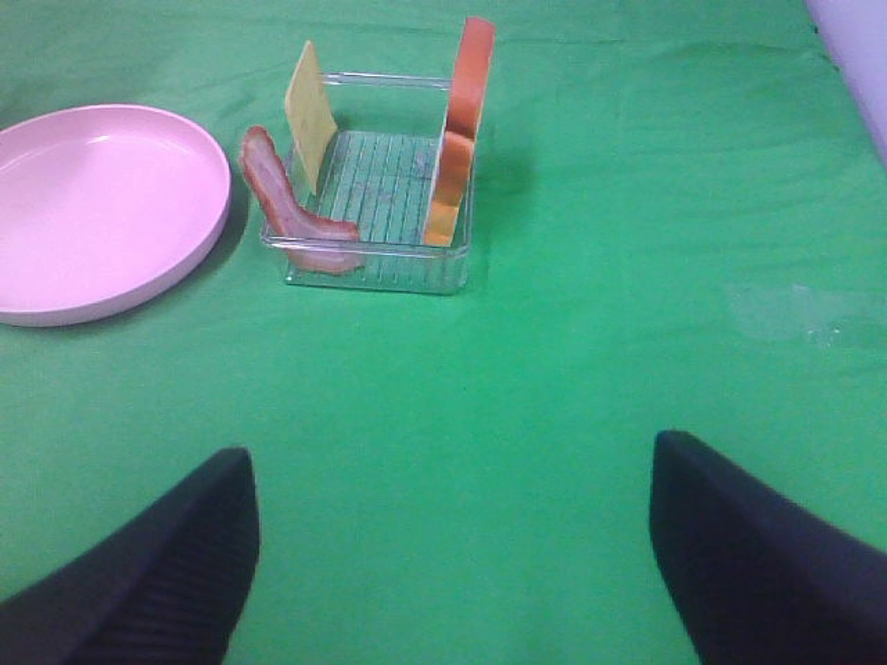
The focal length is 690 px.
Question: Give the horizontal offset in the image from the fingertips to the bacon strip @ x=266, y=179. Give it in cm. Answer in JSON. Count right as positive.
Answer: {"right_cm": -10.4}

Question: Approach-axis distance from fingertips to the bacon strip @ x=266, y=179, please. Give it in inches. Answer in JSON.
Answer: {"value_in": 13.2}

